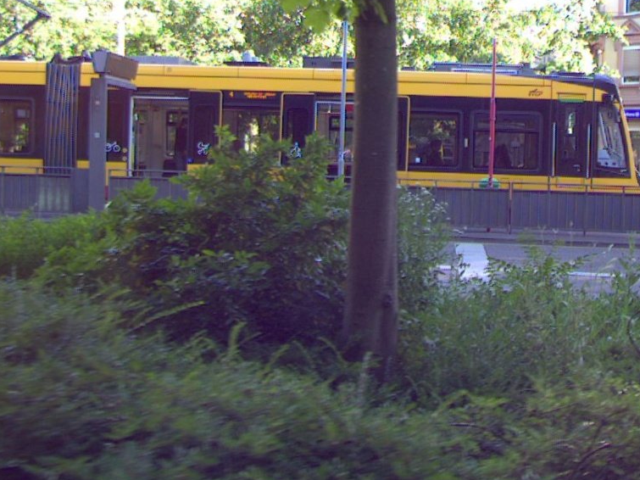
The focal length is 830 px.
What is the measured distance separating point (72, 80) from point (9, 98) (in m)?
3.65

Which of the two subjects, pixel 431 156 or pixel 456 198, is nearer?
pixel 456 198

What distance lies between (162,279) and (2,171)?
13.3 m

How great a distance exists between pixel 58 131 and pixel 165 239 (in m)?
14.4

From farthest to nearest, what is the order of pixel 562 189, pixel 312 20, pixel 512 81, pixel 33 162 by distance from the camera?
pixel 33 162
pixel 512 81
pixel 562 189
pixel 312 20

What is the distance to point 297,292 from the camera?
5233 millimetres

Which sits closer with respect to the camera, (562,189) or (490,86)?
(562,189)

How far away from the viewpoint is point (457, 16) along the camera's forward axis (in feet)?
102

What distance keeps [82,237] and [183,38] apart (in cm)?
3568

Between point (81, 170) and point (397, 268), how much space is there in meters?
12.8

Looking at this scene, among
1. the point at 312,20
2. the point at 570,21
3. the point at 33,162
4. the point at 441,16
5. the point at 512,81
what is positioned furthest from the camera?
the point at 570,21

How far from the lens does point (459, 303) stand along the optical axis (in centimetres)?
537

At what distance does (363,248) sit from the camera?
14.3 feet

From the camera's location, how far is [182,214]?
5654 millimetres

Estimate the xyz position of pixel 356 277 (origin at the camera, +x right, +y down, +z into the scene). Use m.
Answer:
(0.20, 0.19, 4.36)

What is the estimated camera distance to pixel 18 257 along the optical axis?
21.4 feet

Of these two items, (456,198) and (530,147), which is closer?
(456,198)

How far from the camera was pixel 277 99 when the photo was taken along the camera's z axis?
18.2 metres

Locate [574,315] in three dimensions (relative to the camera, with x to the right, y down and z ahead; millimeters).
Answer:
(1740, 492, 5615)

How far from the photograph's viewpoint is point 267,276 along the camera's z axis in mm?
4947

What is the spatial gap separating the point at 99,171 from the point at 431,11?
65.7ft

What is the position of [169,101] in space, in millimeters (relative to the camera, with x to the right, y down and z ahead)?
(-3727, -3325, 21040)

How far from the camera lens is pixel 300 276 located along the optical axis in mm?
5659
